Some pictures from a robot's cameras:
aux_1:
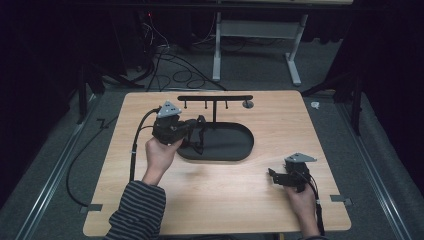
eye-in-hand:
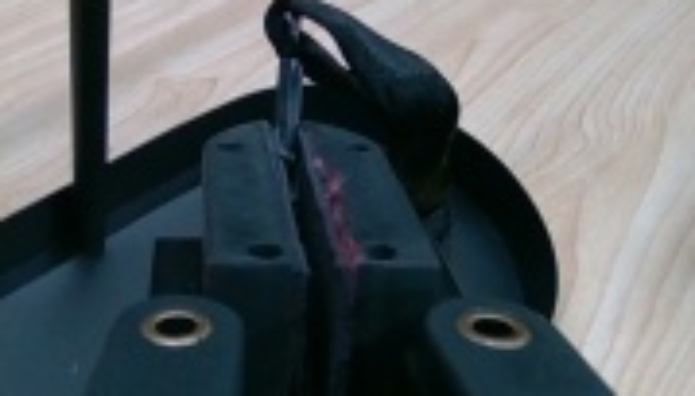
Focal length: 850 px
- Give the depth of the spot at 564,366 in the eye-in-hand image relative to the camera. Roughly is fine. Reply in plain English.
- Somewhere near 72 mm.
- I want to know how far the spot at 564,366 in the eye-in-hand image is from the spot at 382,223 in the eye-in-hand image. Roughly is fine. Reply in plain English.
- Approximately 24 mm.
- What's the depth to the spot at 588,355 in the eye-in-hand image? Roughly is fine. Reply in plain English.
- Depth: 343 mm.
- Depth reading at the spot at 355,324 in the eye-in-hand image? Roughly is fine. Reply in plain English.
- Depth: 82 mm.
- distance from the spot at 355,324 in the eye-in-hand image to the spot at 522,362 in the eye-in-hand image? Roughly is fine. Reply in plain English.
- ~17 mm
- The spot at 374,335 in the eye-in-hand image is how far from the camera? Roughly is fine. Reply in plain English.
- The camera is 83 mm from the spot at 374,335 in the eye-in-hand image.
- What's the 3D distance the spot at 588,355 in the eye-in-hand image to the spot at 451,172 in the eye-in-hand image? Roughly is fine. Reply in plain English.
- Looks like 90 mm.
